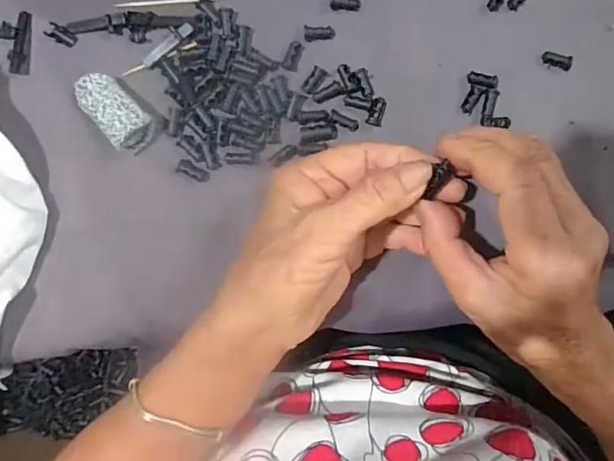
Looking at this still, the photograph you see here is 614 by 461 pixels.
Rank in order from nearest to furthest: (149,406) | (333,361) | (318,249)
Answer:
(318,249)
(149,406)
(333,361)

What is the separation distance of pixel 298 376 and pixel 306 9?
0.23 m

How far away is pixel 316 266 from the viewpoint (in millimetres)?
203

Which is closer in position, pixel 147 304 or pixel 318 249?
pixel 318 249

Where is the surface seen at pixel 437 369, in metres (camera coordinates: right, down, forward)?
(0.092, 0.095, 0.321)

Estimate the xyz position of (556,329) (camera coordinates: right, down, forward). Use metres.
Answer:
(0.109, 0.043, 0.194)

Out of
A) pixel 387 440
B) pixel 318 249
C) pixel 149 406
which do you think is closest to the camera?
pixel 318 249

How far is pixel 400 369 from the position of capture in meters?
0.32

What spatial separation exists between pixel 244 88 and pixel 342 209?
0.361ft

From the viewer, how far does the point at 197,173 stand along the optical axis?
274 mm

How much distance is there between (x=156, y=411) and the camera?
9.52 inches

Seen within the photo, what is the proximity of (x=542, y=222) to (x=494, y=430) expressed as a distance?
0.485 feet

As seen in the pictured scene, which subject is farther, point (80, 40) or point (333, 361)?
point (333, 361)

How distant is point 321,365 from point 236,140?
16.7cm

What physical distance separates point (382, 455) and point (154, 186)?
197 millimetres

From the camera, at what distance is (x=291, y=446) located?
26.3cm

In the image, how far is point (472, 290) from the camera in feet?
0.69

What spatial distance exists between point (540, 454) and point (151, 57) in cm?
31.1

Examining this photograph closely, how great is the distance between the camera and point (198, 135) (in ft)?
0.90

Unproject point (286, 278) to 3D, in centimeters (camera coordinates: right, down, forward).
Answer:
(-0.8, 2.0, 20.4)

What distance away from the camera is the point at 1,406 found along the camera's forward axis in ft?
2.61

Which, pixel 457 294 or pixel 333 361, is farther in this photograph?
pixel 333 361

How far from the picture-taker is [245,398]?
23.9cm
